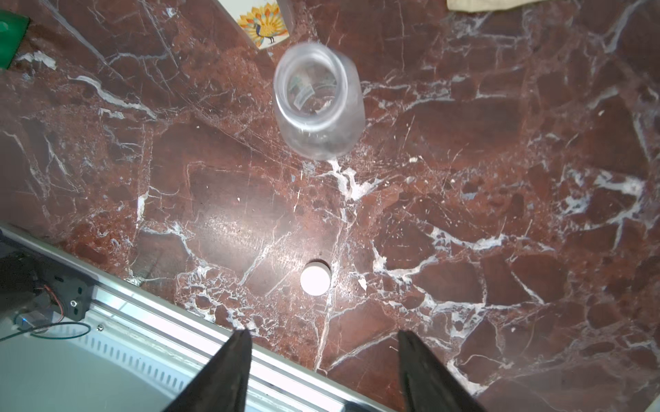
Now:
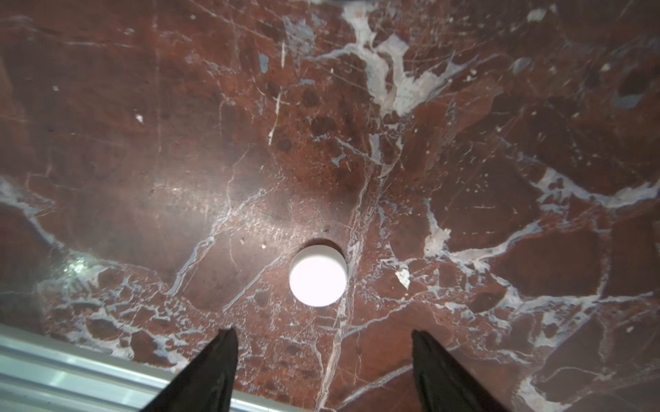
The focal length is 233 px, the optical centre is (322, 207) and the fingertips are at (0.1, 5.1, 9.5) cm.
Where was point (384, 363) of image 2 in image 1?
[355, 339]
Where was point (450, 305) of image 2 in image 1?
[391, 303]
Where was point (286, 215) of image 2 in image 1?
[300, 245]
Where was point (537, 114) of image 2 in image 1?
[422, 200]
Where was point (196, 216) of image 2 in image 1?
[257, 244]
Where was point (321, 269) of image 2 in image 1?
[317, 275]
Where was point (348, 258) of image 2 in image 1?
[332, 270]
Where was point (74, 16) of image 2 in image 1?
[220, 161]
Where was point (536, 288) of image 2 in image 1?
[443, 296]
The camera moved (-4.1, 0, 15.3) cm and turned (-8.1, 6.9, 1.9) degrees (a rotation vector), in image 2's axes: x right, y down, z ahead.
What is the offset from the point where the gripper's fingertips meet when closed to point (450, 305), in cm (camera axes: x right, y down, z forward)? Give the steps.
In image 1: (391, 303)
Lens distortion: small
Without the rotation = (391, 303) rotated by (8.1, -6.9, -1.9) degrees = (361, 263)
Disparity in x = 361 - 450 = -89 px
Pixels from centre = 361 - 322 = 39 px
Depth = (focal length * move right - pixels from centre * move ahead) / disparity = (233 * (-4.1) - 39 * 15.3) / (-89) = (-955.3 - 596.7) / (-89) = -1552 / (-89) = 17.4 cm
Right of the camera ~ 9.6 cm
Down from the camera ~ 6.8 cm
Offset = (right, down, depth) - fingertips = (9.6, 6.8, 17.4) - (0.1, 5.1, 9.5) = (9.5, 1.7, 7.9) cm
Would the fingertips close on that exact spot? no
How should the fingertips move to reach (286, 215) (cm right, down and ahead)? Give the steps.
In image 1: (300, 245)
Lens distortion: small, but non-square pixels can throw off triangulation
Depth by eye ~ 15.4 cm
Right of the camera = (x - centre x) * depth / focal length = (286 - 322) * 15.4 / 233 = -2.4 cm
Down from the camera = (y - centre y) * depth / focal length = (215 - 207) * 15.4 / 233 = 0.5 cm
Offset = (right, down, depth) - fingertips = (-2.4, 0.5, 15.4) - (0.1, 5.1, 9.5) = (-2.5, -4.6, 5.9) cm
Would the fingertips close on that exact spot? no
